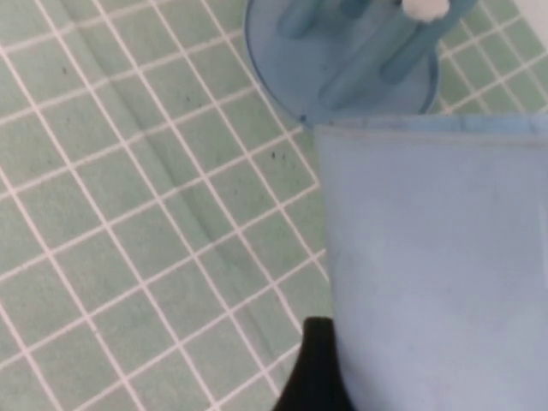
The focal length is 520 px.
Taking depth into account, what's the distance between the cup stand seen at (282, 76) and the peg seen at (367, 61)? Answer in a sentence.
My estimate is 0.079 m.
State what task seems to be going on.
apparently moving a cup to or from a stand
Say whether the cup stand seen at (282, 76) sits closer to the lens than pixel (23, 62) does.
No.
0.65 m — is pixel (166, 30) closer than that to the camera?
Yes.
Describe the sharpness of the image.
The image is soft and somewhat blurry, especially on the large pale object close to the camera.
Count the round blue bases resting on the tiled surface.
one
